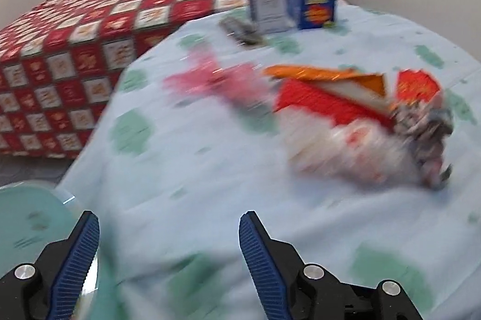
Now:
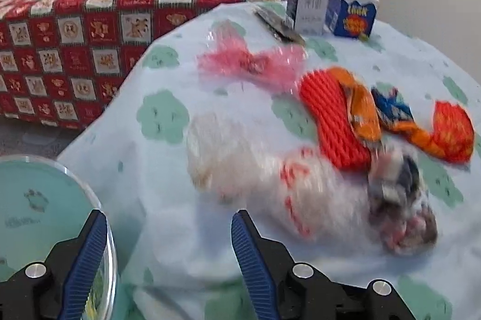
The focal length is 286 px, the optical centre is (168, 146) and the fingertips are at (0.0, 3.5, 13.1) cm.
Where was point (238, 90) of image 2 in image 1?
[200, 99]
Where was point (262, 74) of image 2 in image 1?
[221, 81]
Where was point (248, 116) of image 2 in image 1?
[207, 121]
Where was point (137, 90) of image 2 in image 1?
[112, 112]
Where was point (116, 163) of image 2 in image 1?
[100, 177]
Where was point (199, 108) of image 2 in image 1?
[165, 120]
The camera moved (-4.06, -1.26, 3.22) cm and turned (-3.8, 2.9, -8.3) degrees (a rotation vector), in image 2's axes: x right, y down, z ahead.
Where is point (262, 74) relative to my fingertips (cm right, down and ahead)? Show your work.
Same point in image 1: (221, 81)
Lens distortion: too large to triangulate
Depth by eye: about 27.0 cm
Right of the camera: about 9.5 cm
Down from the camera: about -7.2 cm
From the fingertips = (right, down, depth) - fingertips = (9.5, -7.2, 27.0) - (0.0, 3.5, 13.1) = (9.5, -10.7, 13.9) cm
Would the fingertips close on that exact spot? no
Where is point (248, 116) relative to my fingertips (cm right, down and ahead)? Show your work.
Same point in image 1: (207, 121)
Lens distortion: small
Without the rotation = (207, 121) rotated by (3.8, -2.9, 8.3) degrees = (197, 107)
Shift in x = 197 - 248 = -51 px
Pixels from centre = 197 - 168 = 29 px
Depth = (focal length * move right - pixels from centre * move ahead) / shift = (286 * (-4.06) - 29 * 3.22) / (-51) = (-1161.16 - 93.38) / (-51) = -1254.54 / (-51) = 24.6 cm
Right of the camera: about 7.0 cm
Down from the camera: about -2.6 cm
From the fingertips = (right, down, depth) - fingertips = (7.0, -2.6, 24.6) - (0.0, 3.5, 13.1) = (7.0, -6.1, 11.5) cm
Would the fingertips close on that exact spot? no
